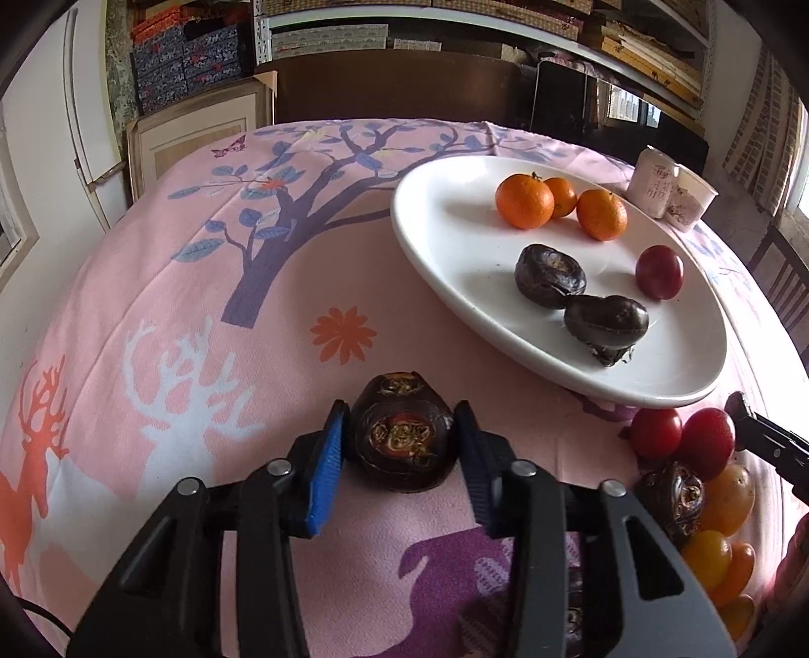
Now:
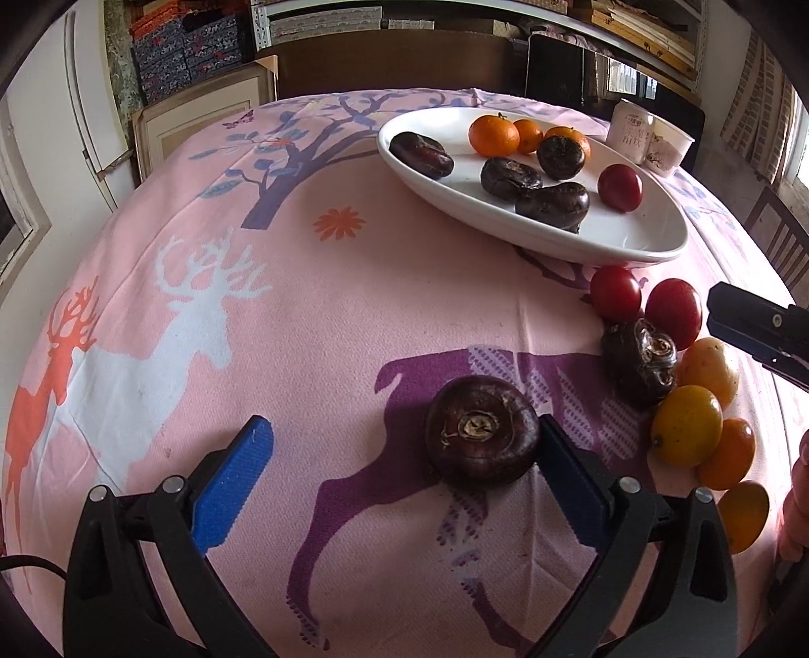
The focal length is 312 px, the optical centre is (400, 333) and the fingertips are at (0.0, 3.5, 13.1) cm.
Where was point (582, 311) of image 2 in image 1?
[619, 450]
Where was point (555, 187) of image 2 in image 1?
[606, 299]
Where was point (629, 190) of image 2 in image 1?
[670, 276]
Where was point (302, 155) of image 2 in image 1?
[295, 208]
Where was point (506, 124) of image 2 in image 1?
[541, 188]
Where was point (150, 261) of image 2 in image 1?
[118, 356]
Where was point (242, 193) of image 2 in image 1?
[223, 261]
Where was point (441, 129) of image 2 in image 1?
[464, 187]
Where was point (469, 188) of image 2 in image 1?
[501, 286]
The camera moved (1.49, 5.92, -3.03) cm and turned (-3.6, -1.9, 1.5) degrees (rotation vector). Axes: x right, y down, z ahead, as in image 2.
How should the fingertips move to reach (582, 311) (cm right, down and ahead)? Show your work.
Same point in image 1: (619, 450)
Lens distortion: too large to triangulate
Estimated depth ≈ 14.6 cm
Right of the camera ≈ 9.7 cm
Down from the camera ≈ -1.2 cm
From the fingertips = (right, down, depth) - fingertips = (9.7, -1.2, 14.6) - (0.0, 3.5, 13.1) = (9.7, -4.7, 1.5) cm
Between the fingers? no
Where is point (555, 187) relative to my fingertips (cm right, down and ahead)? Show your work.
Same point in image 1: (606, 299)
Lens distortion: too large to triangulate
Estimated depth ≈ 14.3 cm
Right of the camera ≈ 8.6 cm
Down from the camera ≈ -8.0 cm
From the fingertips = (right, down, depth) - fingertips = (8.6, -8.0, 14.3) - (0.0, 3.5, 13.1) = (8.6, -11.5, 1.2) cm
Between the fingers? no
